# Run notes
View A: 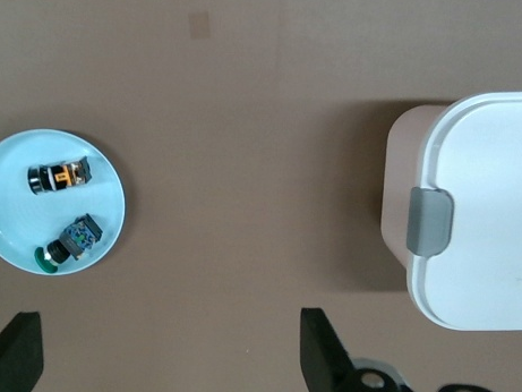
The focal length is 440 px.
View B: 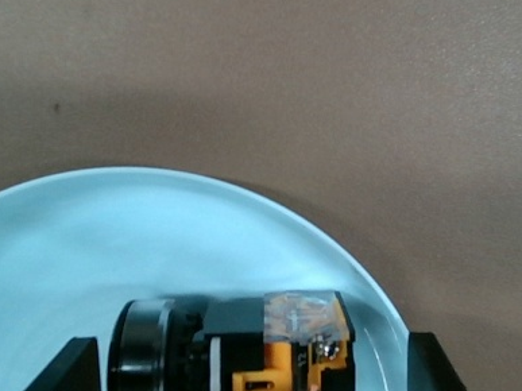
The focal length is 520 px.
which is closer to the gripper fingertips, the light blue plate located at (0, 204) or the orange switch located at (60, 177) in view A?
the orange switch
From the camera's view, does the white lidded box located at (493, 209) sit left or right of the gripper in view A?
right
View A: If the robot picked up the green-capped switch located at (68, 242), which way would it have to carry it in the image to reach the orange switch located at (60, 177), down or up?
up
